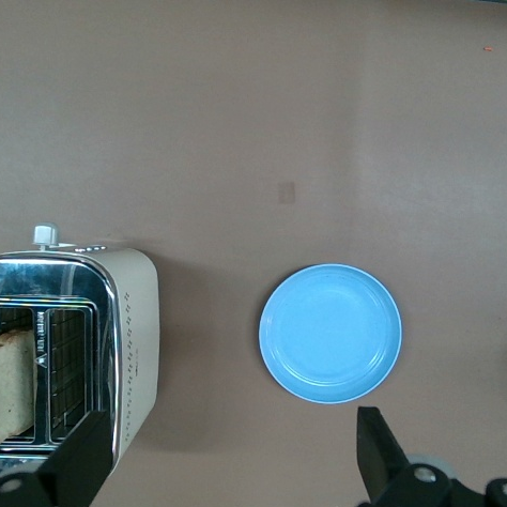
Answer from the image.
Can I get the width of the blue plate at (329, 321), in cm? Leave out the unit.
19.9

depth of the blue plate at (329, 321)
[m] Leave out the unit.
0.591

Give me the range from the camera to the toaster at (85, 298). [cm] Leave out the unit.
40.8

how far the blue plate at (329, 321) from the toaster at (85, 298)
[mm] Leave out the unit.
331

